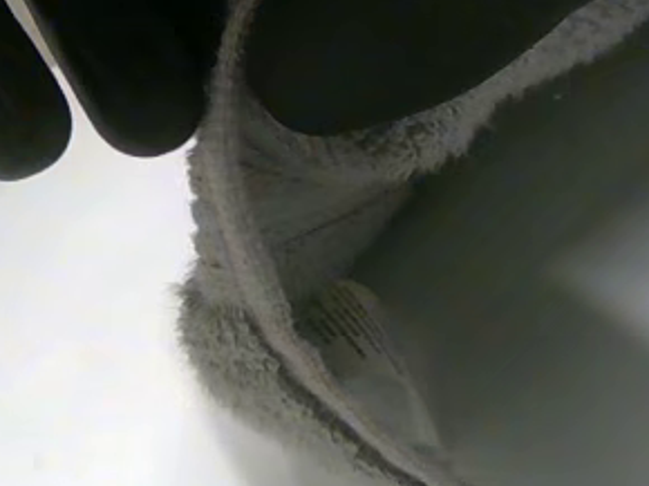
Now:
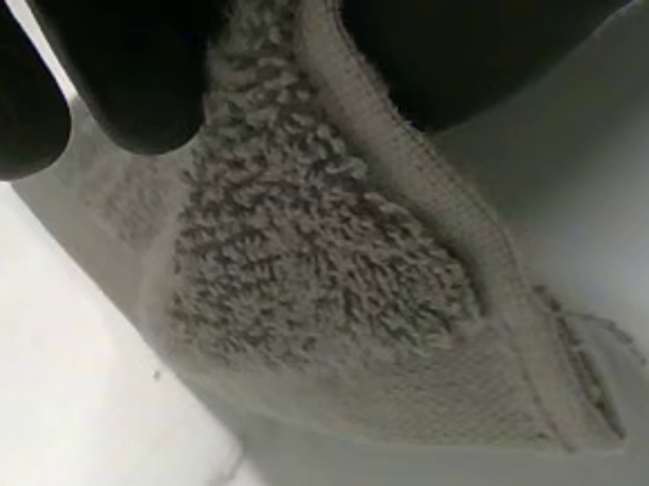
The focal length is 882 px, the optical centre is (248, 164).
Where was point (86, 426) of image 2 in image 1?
out of view
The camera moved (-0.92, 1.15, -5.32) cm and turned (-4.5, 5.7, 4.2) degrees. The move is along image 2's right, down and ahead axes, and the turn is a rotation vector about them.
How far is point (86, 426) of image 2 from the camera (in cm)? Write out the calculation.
Match in image 1: out of view, so can't triangulate
Estimated depth: about 29.7 cm
